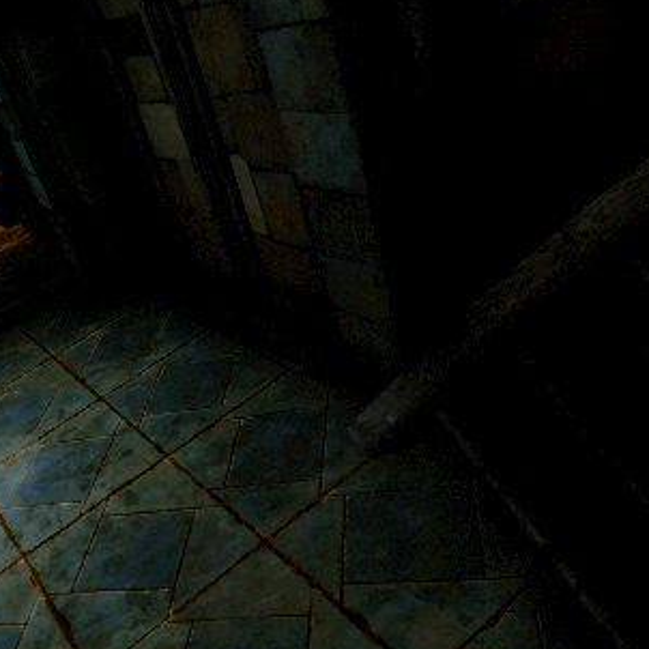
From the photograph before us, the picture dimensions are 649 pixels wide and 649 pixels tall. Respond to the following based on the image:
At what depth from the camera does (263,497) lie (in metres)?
3.35

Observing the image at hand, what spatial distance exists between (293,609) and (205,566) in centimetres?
50

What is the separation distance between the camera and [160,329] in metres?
5.04

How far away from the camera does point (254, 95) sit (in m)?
3.60

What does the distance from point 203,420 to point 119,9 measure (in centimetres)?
254

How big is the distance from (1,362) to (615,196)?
4.40 m

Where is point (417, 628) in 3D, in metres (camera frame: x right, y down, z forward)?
(0.33, 1.14, 2.62)

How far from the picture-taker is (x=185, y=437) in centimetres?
388

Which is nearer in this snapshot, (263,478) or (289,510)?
(289,510)

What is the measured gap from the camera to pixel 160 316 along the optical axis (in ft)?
17.1

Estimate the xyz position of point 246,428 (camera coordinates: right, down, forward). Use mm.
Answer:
(-462, 596, 3829)

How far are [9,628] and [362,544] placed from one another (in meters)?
1.69

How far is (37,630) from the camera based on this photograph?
114 inches

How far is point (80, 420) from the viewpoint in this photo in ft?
14.0

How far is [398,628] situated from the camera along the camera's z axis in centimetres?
263

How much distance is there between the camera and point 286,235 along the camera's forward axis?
160 inches

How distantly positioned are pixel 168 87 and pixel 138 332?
1.85 metres

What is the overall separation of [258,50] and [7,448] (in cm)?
287

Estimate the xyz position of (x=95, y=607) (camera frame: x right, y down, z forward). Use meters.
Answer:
(-1.06, 1.31, 2.96)
